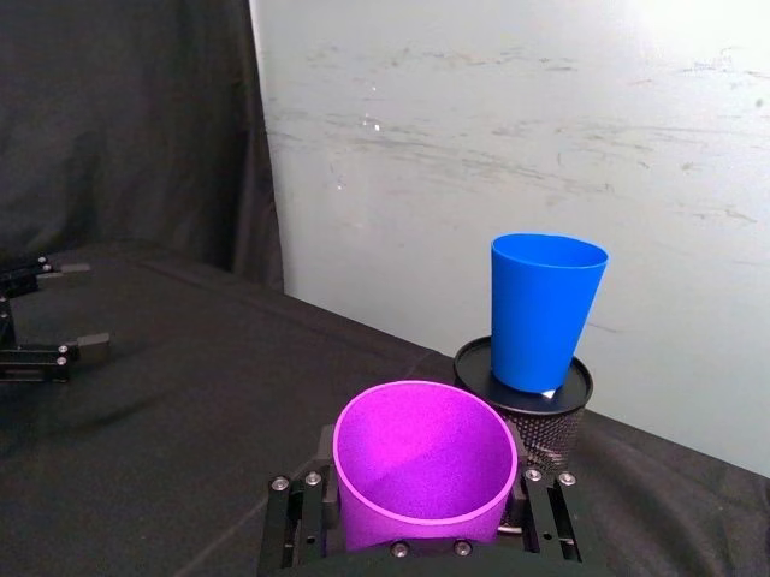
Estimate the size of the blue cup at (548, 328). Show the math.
True size ≈ 9.4 cm
Opposite edges: (548, 390), (550, 235)
Apparent size = √((550 − 548)² + (390 − 235)²) = 155 px
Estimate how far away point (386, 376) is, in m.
0.454
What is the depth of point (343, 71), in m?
0.796
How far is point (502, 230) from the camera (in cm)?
70.9
